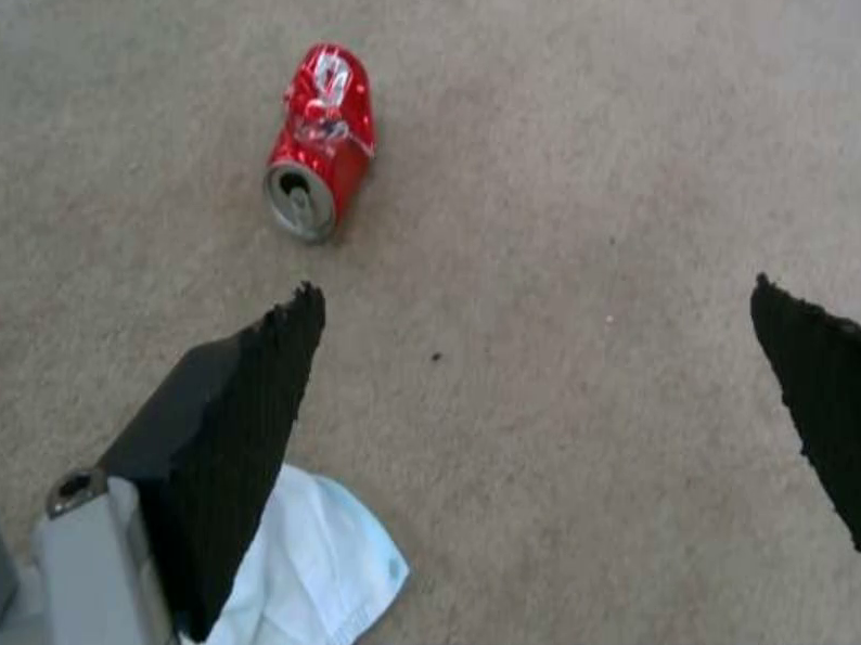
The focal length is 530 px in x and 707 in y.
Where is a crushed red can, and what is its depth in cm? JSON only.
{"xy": [319, 140], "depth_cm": 39.4}
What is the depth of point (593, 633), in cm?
27.9
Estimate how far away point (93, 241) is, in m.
0.38
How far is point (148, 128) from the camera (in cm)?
44.5
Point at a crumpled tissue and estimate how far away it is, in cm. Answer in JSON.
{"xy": [313, 578], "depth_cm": 27.2}
